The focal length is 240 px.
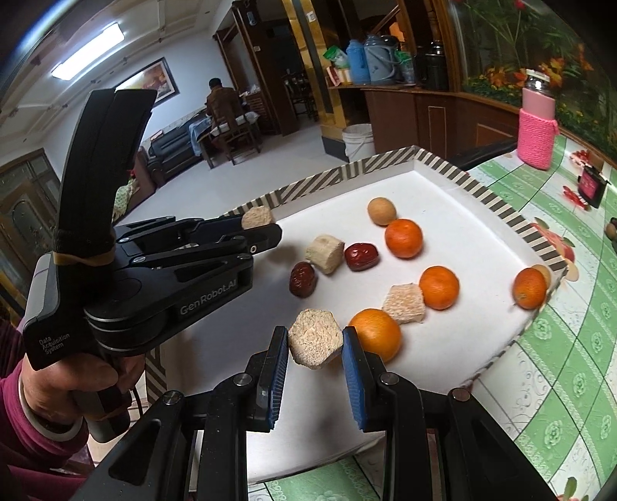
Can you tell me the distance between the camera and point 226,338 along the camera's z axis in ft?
0.586

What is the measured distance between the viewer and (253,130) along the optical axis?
2819 mm

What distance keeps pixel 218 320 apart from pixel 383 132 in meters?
1.637

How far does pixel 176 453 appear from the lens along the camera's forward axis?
0.045m

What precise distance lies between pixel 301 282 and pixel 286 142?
129.24 inches

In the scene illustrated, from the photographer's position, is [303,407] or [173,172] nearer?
[303,407]

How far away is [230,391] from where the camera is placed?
0.070 meters

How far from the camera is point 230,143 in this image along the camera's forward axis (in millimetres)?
2839

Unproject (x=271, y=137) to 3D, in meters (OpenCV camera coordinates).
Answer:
(-0.619, -2.171, 3.285)

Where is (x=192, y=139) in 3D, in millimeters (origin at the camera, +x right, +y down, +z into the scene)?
(-1730, -1986, 2771)

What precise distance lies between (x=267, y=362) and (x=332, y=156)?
2.423 m

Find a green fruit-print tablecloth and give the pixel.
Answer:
[559,366]

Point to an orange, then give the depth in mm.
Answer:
(376, 333), 127 mm

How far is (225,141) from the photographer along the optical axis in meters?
2.657

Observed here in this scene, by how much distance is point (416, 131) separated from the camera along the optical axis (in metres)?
1.113

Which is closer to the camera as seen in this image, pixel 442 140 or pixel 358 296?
pixel 358 296

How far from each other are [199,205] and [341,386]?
100.86 inches

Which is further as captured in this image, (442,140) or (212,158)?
(212,158)

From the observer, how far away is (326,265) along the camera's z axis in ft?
0.584
